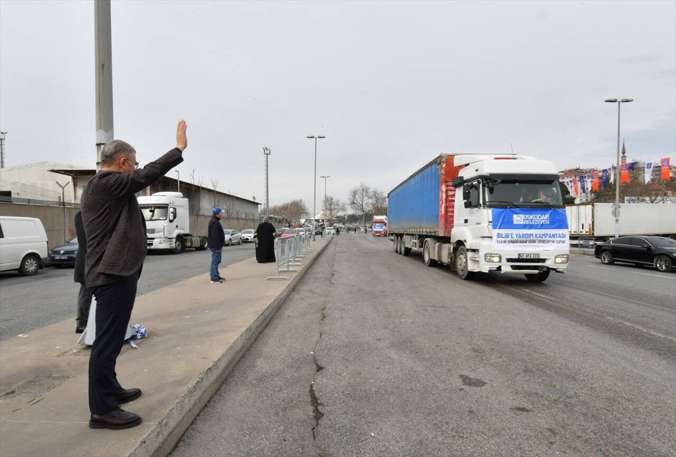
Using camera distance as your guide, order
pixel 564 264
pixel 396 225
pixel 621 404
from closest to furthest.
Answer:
pixel 621 404, pixel 564 264, pixel 396 225

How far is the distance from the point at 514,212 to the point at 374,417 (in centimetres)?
777

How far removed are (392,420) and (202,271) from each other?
1165 centimetres

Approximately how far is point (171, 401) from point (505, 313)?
5.83m

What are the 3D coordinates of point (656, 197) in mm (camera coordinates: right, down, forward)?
(32937, -3225, 41531)

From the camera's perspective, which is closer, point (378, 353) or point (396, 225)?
point (378, 353)

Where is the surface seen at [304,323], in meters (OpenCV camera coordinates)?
(-0.53, 1.53, 6.44)

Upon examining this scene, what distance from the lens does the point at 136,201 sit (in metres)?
3.03

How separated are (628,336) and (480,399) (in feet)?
11.5

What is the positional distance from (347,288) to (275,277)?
6.02 feet

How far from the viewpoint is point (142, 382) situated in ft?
11.7

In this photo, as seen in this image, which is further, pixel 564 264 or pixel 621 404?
pixel 564 264

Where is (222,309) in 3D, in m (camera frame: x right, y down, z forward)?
(-1.91, 1.35, 6.65)

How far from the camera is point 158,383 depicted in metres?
3.53

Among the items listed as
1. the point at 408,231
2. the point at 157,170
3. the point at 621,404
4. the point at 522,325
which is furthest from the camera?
the point at 408,231

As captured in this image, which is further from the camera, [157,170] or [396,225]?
[396,225]

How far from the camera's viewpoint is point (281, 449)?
2801 millimetres

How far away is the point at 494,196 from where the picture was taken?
32.3 ft

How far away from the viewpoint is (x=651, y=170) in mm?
28234

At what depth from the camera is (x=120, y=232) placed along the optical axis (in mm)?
2736

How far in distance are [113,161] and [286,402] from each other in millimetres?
2423

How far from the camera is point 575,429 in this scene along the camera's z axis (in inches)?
123

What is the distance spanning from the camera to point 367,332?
5.86 meters
